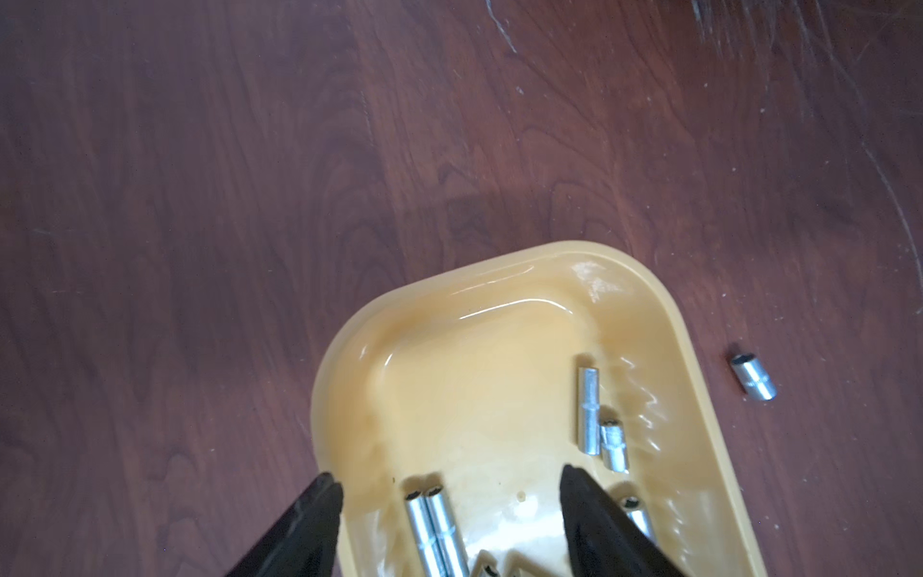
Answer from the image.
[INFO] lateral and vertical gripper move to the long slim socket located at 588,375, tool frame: 8 cm right, then 4 cm down
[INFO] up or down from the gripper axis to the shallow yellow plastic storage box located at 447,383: down
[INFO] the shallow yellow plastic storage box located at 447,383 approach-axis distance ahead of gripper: 9 cm
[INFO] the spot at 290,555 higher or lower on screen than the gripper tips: lower
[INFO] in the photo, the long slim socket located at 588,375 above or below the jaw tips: above
